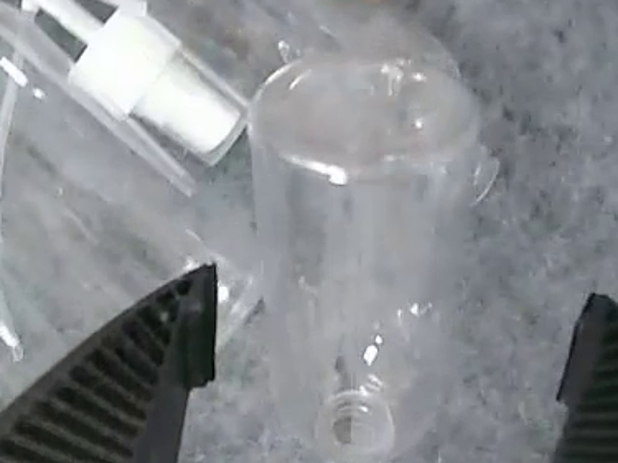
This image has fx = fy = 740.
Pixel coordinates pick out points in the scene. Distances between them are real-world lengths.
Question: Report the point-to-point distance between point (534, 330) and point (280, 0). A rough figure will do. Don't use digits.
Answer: Twelve centimetres

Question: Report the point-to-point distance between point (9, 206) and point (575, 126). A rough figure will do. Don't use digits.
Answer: Sixteen centimetres

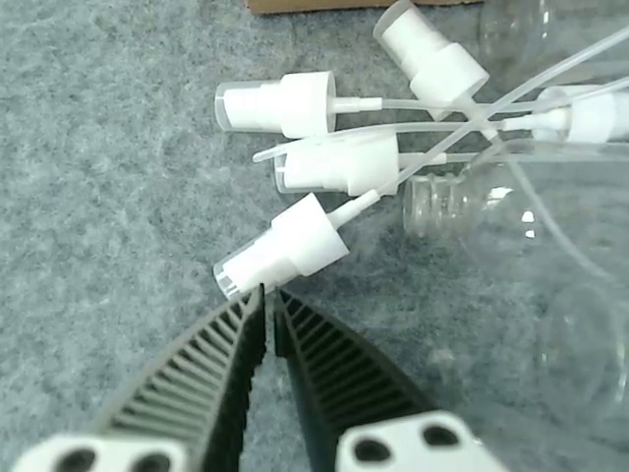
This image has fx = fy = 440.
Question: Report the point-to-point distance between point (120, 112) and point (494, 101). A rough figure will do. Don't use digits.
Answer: Thirteen centimetres

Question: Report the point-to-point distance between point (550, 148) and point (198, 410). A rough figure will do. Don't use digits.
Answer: Thirteen centimetres

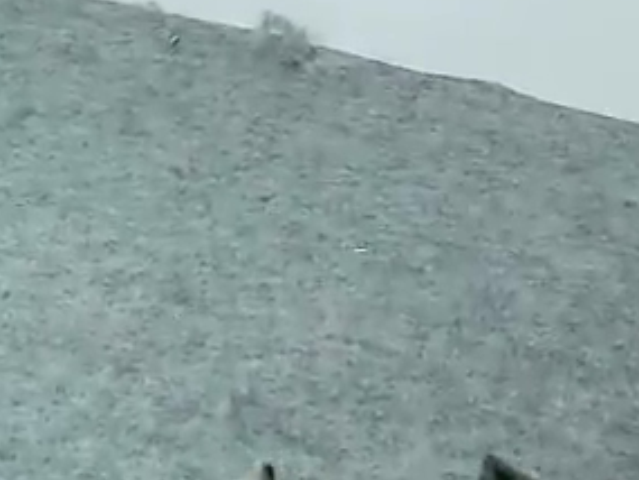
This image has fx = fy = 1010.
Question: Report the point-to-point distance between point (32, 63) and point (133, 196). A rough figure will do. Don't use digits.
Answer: Eleven centimetres

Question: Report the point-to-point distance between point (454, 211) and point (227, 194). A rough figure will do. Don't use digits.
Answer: Nine centimetres

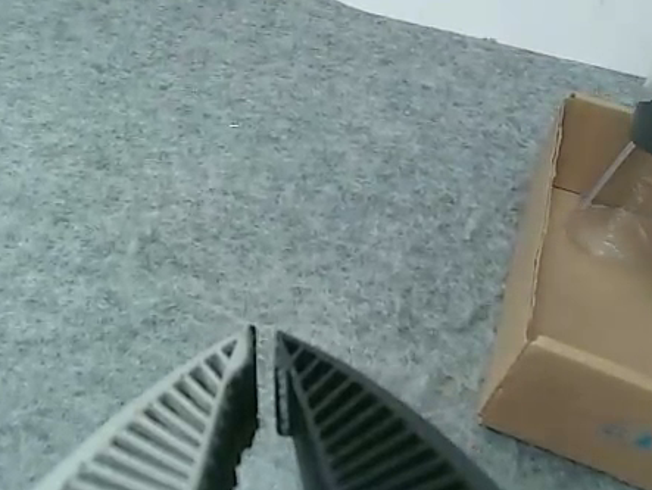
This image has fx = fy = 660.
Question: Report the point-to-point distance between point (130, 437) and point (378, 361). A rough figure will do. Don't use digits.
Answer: Fourteen centimetres

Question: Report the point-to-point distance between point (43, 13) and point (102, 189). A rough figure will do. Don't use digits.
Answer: Fourteen centimetres

